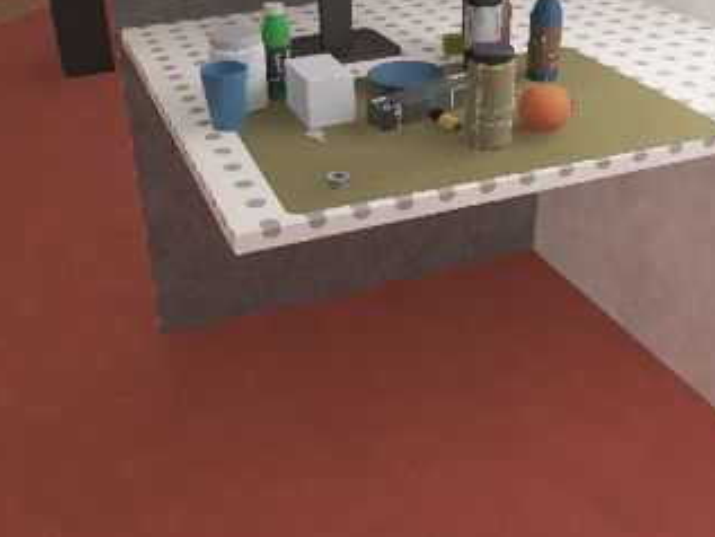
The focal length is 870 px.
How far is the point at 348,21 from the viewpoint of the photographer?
154.7 cm

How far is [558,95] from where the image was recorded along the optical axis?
120.5cm

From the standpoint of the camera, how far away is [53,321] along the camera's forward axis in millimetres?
2223

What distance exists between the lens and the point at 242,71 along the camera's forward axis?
1.232 metres

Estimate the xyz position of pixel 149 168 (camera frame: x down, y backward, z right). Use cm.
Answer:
(-23.0, -193.4, -47.0)

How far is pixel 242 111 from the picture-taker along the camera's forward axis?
1268 millimetres

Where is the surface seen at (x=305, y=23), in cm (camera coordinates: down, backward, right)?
(-50.6, -175.4, -10.8)

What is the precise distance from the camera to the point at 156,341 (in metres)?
2.144

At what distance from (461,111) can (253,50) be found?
12.91 inches

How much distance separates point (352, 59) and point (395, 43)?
0.109m

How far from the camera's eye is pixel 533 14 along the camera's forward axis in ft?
4.521

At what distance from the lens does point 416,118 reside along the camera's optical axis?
50.69 inches

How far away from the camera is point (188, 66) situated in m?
1.540

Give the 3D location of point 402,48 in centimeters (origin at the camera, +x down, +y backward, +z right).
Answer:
(-41.1, -159.7, 8.3)
